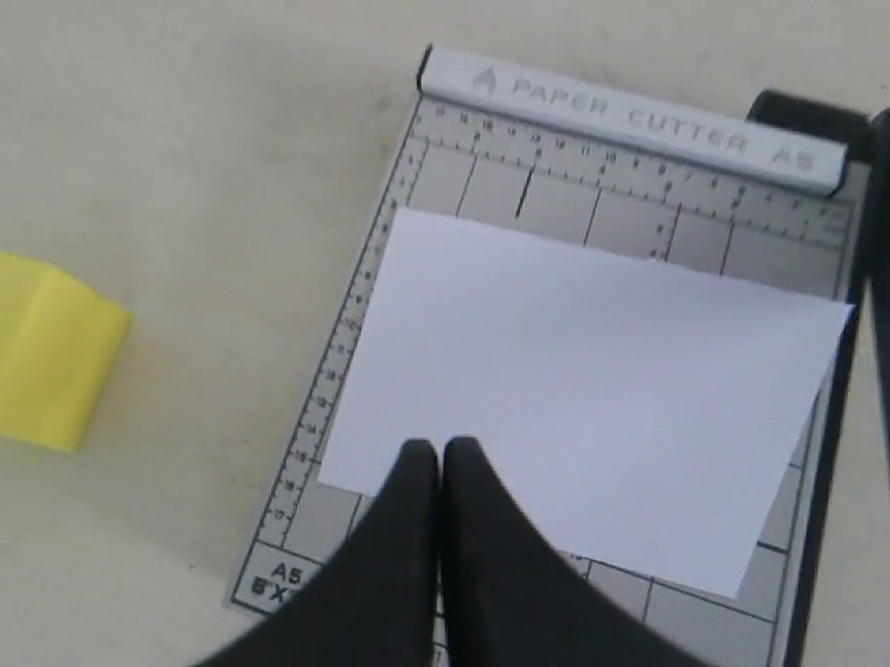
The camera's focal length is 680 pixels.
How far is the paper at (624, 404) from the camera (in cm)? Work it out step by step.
Actual span ≈ 15.7 cm
Endpoints: (362, 330), (791, 452)
Span in the image = √((791 - 362)² + (452 - 330)²) = 446 px
Depth = focal length × actual span / span in the image = 680 × 15.7 / 446 = 23.9 cm
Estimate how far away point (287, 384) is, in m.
0.298
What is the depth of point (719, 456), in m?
0.238
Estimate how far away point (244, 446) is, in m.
0.291
